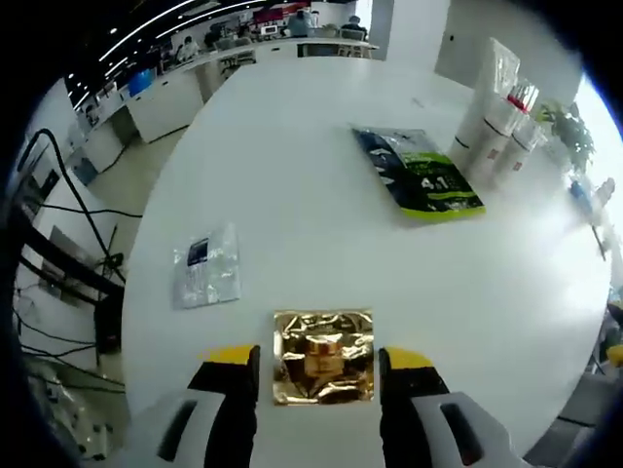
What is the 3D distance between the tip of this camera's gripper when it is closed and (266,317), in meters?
0.04

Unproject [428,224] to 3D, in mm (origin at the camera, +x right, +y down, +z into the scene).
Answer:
(97, -27, 166)

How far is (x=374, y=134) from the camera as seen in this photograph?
0.732 ft

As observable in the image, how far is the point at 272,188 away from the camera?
0.18 meters

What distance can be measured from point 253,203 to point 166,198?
0.12 m

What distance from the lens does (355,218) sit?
166 mm

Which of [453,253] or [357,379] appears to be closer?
[357,379]

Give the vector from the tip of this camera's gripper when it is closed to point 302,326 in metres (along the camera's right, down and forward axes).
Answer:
(-0.010, -0.004, 0.004)

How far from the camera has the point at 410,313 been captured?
13.3cm

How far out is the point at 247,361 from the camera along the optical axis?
8.6cm

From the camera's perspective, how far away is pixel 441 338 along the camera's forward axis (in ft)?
0.41

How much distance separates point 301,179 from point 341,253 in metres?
0.09

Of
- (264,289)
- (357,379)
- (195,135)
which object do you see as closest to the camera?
(357,379)

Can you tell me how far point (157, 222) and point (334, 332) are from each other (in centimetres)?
20.7

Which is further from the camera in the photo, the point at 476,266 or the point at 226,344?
the point at 476,266

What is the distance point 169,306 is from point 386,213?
0.20 metres

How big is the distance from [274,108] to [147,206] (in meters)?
0.24

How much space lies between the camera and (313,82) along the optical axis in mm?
334

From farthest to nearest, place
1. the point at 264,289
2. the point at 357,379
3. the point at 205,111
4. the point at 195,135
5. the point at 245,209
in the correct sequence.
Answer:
the point at 205,111 > the point at 195,135 > the point at 245,209 > the point at 264,289 > the point at 357,379

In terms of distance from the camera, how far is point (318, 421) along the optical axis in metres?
0.10

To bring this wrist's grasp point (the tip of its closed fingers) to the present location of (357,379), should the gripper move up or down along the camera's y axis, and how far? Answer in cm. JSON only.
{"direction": "down", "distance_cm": 2.9}

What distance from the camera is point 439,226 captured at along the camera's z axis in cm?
16.6

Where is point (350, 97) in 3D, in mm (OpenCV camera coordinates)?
(54, -286, 291)

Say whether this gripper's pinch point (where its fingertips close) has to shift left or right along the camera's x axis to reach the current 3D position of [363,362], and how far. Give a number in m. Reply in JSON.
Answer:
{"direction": "right", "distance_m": 0.030}

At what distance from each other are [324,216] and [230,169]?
0.12m

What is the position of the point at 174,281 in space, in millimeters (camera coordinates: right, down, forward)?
(-123, 22, 141)
